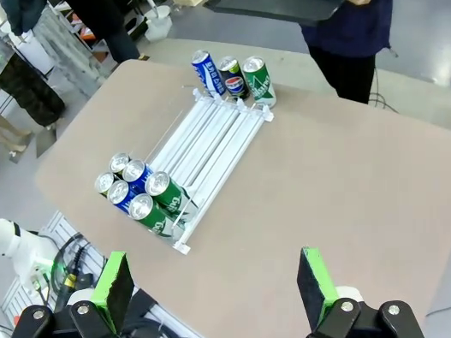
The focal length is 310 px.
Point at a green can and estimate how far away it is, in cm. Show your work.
Location: (161, 186)
Endpoints: (162, 206), (180, 186)
Size in pixels = sqrt((180 - 162)^2 + (206 - 186)^2) = 27 px
Physical size: about 5.3 cm
Depth = focal length * physical size / size in pixels = 310 * 5.3 / 27 = 60.9 cm
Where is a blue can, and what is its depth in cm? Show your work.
Location: (136, 172)
Endpoints: (131, 184), (146, 165)
Size in pixels = sqrt((146 - 131)^2 + (184 - 165)^2) = 24 px
Physical size: about 4.7 cm
Depth = focal length * physical size / size in pixels = 310 * 4.7 / 24 = 60.7 cm
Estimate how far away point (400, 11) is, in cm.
203.0
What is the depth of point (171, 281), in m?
0.603
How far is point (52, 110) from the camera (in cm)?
271.5
